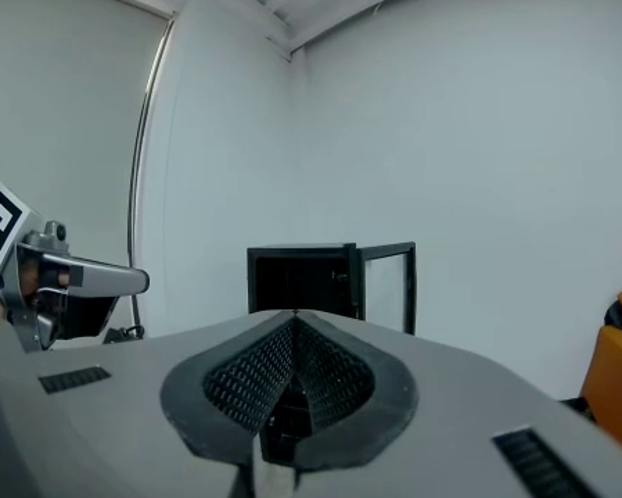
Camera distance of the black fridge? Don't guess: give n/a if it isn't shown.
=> 81.4 cm.
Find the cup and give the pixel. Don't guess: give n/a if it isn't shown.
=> n/a
